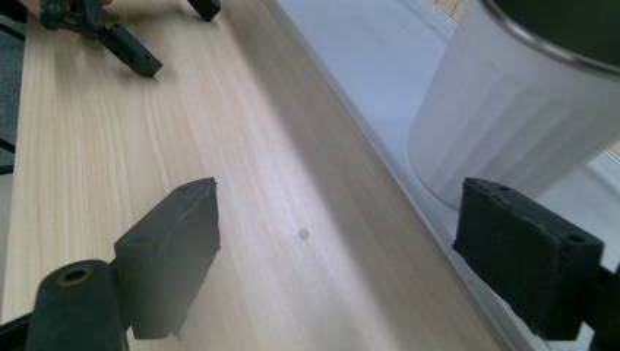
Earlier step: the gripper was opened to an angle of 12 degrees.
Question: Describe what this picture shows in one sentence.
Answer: A gripper's two dark jaws are held open above a light wood-grain surface, with a white ribbed container on a pale ledge to the right and black mechanical parts at the top left.

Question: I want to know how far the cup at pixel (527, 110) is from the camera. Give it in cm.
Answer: 11.9

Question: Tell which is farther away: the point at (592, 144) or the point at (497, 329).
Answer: point at (497, 329)

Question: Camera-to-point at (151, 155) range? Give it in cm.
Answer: 20.9

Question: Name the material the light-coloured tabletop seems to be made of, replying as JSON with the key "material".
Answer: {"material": "wood or wood-look laminate"}

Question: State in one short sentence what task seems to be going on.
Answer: The open gripper may be moving to handle something near the white container, but the exact task isn't clear.

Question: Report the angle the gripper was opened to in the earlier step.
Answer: 12 degrees

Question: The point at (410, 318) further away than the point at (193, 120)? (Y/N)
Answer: N.

